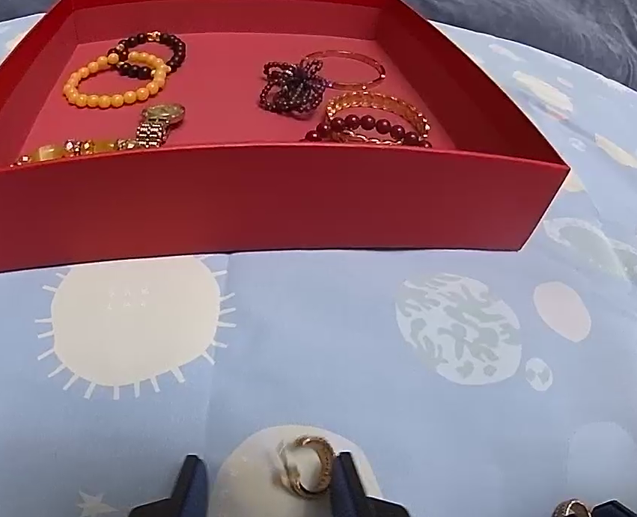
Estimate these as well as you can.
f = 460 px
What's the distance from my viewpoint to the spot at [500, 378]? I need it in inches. about 6.0 inches
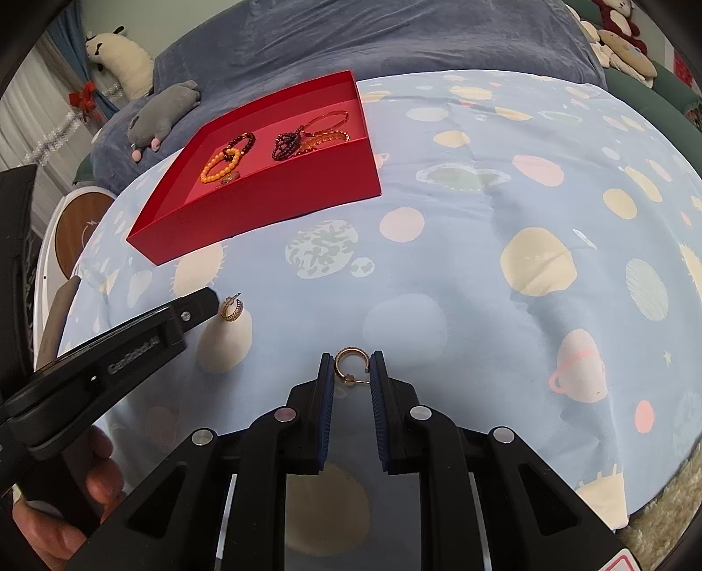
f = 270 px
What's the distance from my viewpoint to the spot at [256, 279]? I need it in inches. about 7.1 inches
